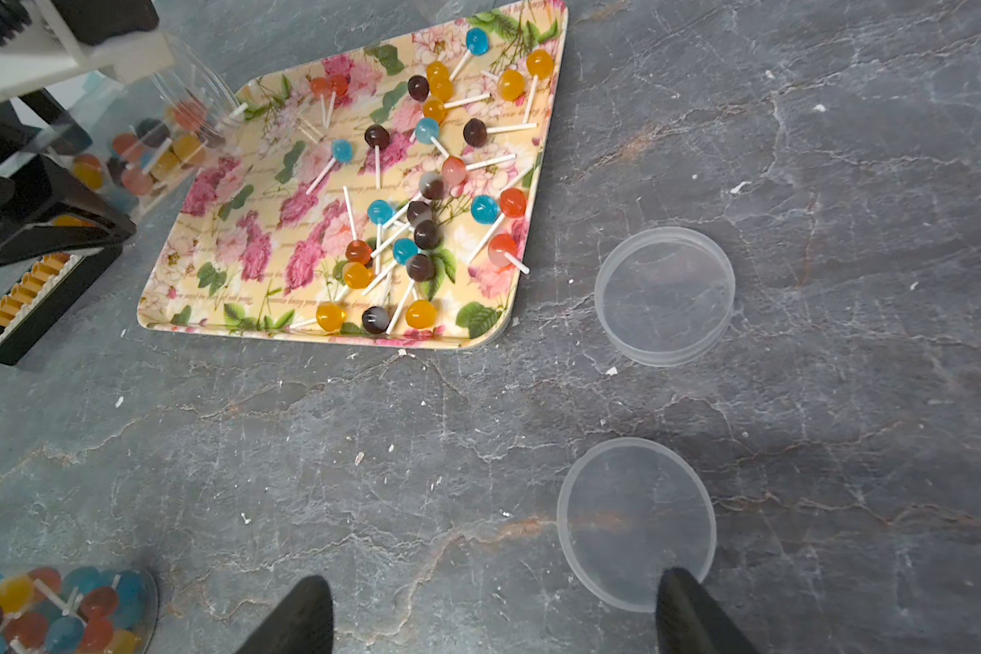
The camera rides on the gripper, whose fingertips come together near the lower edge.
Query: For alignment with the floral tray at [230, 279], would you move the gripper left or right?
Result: left
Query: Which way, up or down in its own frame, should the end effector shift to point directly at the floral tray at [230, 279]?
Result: down
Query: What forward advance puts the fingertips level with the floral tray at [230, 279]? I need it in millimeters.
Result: 256 millimeters
